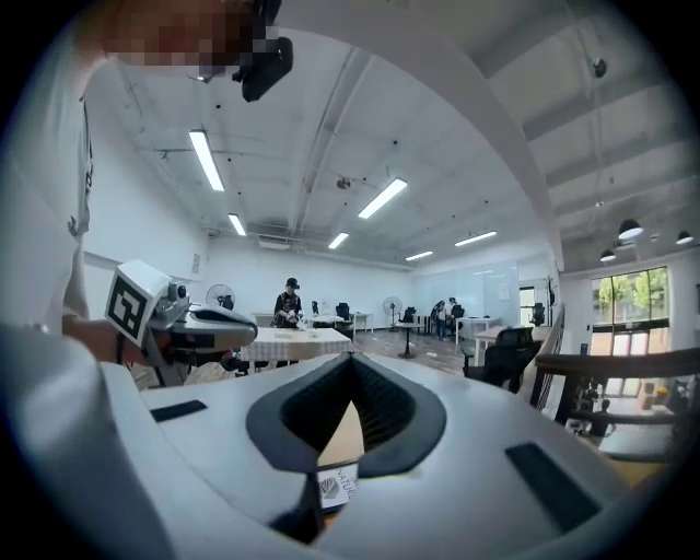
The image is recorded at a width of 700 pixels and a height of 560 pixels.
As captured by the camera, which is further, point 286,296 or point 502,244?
point 502,244

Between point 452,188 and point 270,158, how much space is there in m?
3.914

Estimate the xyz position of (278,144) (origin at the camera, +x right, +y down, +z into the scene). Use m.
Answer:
(-1.204, -2.104, 2.131)

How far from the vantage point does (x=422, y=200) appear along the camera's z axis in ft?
12.935

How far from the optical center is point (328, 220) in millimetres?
5014

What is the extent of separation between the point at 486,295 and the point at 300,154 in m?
6.282

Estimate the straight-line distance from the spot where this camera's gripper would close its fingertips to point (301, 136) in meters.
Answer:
3.011

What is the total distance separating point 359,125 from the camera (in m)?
2.017

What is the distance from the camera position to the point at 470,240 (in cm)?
410.0

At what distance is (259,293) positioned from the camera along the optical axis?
5.146m

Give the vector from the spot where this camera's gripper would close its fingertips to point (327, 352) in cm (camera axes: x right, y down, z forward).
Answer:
(-30.5, 90.5, 180.8)

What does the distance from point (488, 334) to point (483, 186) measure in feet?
10.873

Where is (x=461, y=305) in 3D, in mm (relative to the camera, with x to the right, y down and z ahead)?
(3889, 1106, 5295)

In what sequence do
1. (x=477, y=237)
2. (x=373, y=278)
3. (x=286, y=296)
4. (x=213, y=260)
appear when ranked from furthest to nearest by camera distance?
(x=373, y=278) → (x=213, y=260) → (x=477, y=237) → (x=286, y=296)

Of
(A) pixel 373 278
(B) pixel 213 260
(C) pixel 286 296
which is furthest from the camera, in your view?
(A) pixel 373 278

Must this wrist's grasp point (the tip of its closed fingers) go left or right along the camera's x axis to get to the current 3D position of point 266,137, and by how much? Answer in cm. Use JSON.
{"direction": "left", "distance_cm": 132.9}

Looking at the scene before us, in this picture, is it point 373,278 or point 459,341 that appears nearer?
point 459,341

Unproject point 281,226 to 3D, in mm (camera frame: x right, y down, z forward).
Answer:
(-2289, -1546, 4963)

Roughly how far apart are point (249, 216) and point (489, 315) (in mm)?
7887

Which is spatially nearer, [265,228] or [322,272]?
[265,228]

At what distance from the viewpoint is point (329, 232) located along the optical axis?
19.079ft

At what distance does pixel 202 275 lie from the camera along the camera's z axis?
4.363 m

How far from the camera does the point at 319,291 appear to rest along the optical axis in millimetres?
6044

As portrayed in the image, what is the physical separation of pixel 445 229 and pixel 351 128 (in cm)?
460.5

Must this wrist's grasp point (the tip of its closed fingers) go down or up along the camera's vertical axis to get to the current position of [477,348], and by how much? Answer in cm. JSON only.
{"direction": "down", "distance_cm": 107.0}

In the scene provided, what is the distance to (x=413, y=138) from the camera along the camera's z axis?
220.4 centimetres

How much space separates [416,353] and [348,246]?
4381mm
